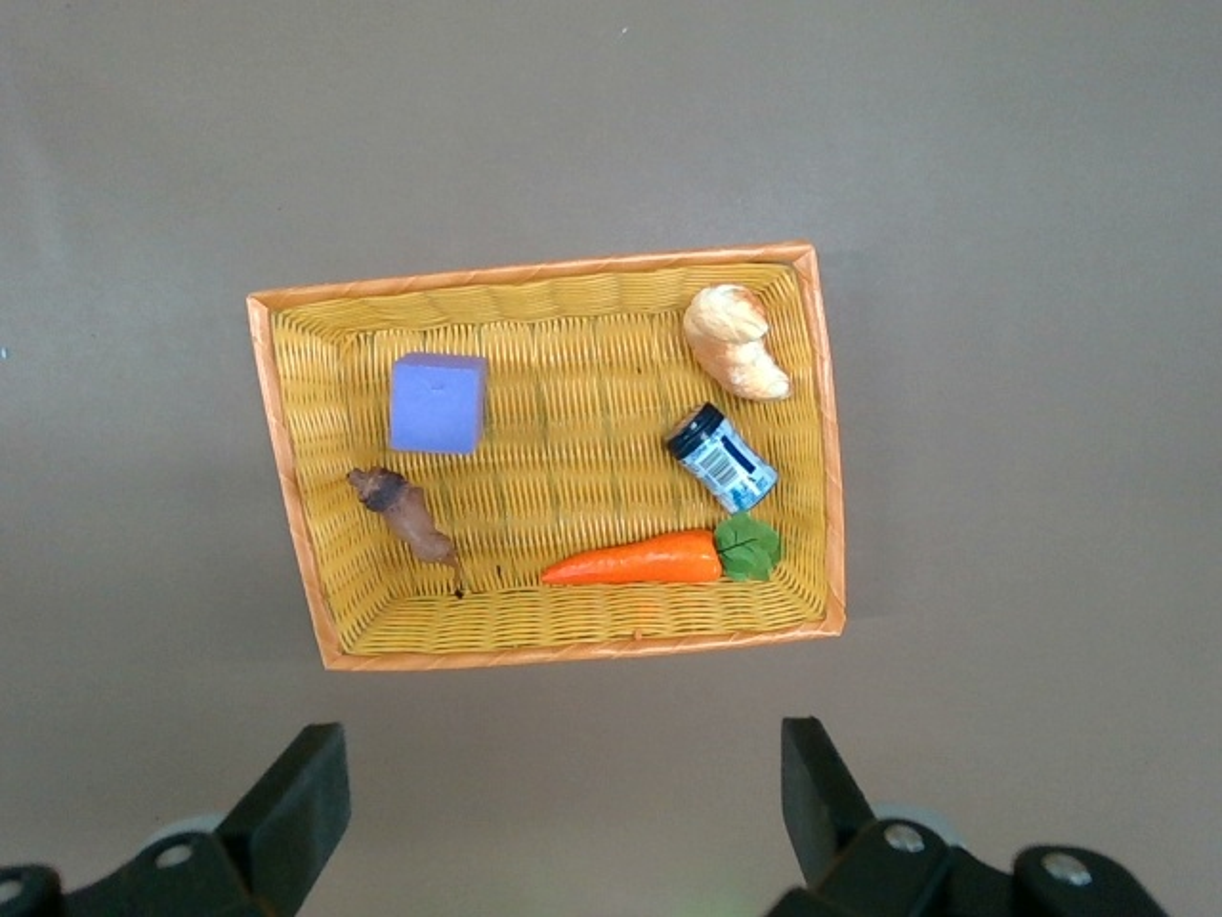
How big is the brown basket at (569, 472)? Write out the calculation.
Real size ≈ 39.0 cm
Edge pixels: (284, 487), (837, 437)
Apparent size = √((837 − 284)² + (487 − 437)²) = 555 px
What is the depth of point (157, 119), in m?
0.551
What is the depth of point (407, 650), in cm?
55.1
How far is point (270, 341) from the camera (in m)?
0.503
